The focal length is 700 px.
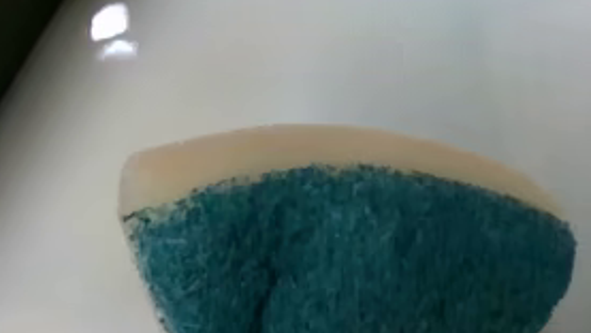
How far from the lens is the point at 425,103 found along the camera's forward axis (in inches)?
5.91

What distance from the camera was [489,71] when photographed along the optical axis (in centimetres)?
14.9

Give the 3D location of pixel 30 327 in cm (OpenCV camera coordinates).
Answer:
(-5.8, 3.6, 15.4)

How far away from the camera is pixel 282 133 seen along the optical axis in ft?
0.494

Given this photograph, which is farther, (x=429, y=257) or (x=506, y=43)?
(x=506, y=43)

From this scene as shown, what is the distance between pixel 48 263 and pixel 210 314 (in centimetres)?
7.7

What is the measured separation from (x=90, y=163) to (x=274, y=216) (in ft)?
0.243

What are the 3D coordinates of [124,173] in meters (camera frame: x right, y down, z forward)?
(-0.036, 0.002, 0.152)

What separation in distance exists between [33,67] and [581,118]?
11.7 cm

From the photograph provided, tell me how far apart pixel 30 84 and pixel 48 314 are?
5.0 centimetres

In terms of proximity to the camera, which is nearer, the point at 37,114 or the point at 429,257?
the point at 429,257

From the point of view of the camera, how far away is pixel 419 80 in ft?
0.491

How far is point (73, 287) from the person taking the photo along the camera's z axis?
6.04 inches

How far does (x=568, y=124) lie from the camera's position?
150 millimetres

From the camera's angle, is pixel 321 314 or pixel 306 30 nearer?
pixel 321 314

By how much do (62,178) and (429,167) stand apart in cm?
7.8

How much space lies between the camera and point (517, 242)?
95 mm

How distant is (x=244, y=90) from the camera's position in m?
0.150

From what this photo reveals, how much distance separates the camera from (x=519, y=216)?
97 mm

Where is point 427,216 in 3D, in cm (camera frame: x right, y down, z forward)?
(1.8, 0.7, 9.1)
